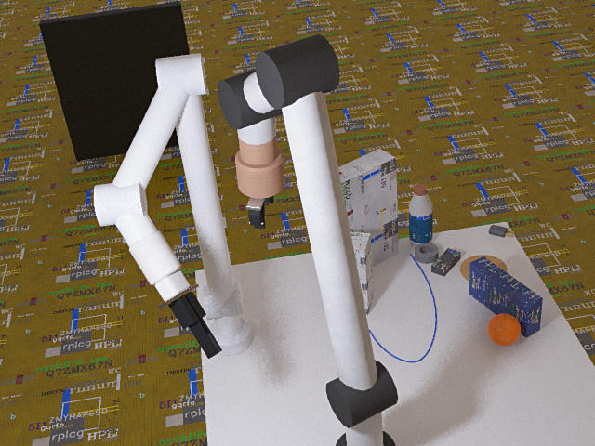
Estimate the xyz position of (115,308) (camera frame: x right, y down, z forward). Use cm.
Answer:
(-62.0, 29.0, 292.4)

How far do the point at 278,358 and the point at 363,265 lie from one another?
0.836 feet

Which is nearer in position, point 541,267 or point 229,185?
point 541,267

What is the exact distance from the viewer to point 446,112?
151.12 inches

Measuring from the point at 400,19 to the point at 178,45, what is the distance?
5.470ft

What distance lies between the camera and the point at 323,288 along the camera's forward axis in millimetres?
1305

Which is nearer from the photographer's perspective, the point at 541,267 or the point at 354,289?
the point at 354,289

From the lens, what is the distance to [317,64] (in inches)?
45.35

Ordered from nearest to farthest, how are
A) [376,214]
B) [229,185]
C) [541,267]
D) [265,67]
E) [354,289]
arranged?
[265,67], [354,289], [376,214], [541,267], [229,185]

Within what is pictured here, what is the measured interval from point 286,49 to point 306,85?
0.06 meters

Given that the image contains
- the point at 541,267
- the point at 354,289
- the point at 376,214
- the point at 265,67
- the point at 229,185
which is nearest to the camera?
the point at 265,67

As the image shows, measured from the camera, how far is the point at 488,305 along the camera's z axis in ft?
5.88

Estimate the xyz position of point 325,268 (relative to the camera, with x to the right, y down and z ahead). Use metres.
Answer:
(0.042, 0.069, 1.280)

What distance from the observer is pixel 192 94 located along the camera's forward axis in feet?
4.62

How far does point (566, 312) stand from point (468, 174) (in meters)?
0.87

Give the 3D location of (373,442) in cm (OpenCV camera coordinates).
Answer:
(12.7, 36.8, 143.4)

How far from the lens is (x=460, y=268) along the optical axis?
1.91 m

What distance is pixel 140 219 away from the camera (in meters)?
1.37

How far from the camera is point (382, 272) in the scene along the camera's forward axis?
6.333ft

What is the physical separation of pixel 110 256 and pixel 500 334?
185.3cm

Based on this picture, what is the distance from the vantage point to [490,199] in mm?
3254

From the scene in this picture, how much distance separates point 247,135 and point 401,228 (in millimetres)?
1860

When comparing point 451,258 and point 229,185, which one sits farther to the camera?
point 229,185
